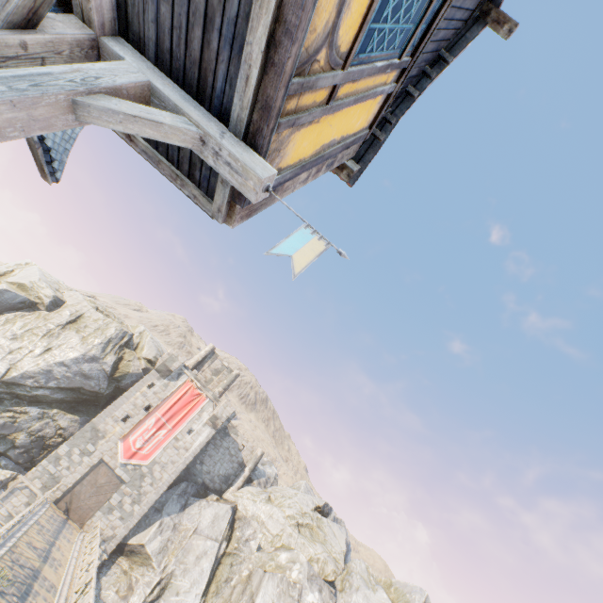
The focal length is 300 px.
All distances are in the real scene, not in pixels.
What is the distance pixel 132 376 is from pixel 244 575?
20777 millimetres

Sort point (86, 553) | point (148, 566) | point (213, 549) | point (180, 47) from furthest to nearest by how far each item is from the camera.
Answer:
point (213, 549) > point (148, 566) > point (86, 553) > point (180, 47)

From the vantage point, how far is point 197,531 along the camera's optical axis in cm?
2744

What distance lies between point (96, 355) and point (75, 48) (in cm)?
3271

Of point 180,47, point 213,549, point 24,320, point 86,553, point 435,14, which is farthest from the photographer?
point 24,320

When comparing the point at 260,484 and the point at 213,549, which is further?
the point at 260,484

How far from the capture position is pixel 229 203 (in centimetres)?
301

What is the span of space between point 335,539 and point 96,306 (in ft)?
120

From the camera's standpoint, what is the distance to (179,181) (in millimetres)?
3176

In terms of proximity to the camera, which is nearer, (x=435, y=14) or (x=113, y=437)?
(x=435, y=14)

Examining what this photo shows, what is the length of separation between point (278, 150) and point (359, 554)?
9136 centimetres

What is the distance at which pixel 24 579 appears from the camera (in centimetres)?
1209

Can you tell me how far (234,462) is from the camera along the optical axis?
111 feet

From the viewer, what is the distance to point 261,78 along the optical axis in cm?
211

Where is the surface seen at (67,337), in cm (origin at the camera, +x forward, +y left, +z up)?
(2870, 2229, -345)

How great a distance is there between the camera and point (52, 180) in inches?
207

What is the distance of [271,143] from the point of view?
2.65m

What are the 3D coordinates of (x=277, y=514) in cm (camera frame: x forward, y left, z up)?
(3033, 242, -2147)

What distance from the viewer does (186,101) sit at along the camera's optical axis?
96.0 inches

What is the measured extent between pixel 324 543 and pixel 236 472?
11349 millimetres

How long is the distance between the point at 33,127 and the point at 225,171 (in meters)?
1.24

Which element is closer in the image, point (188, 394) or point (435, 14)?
point (435, 14)

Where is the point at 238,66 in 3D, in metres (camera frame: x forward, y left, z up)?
(2.14, 0.44, 1.67)
